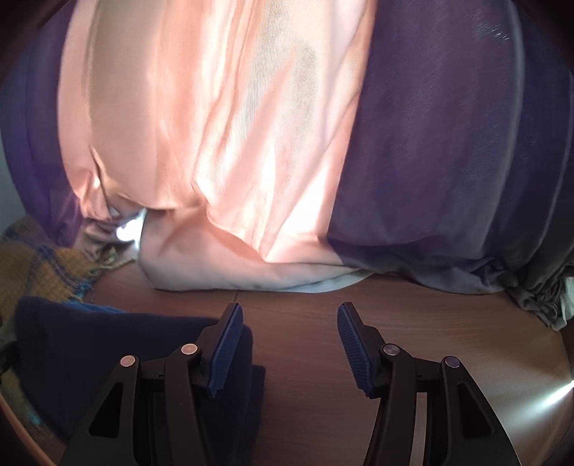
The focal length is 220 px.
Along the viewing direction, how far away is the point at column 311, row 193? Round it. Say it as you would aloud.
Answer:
Thirty-one centimetres.
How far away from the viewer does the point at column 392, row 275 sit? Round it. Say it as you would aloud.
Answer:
Thirty-nine centimetres.
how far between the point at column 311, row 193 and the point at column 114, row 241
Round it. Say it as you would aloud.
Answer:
Forty-three centimetres.
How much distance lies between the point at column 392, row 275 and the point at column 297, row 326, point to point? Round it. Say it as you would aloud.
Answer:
Twenty-one centimetres.
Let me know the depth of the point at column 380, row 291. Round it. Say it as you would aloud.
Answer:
Thirty-six centimetres.
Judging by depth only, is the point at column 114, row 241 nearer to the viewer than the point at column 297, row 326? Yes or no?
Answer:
No.
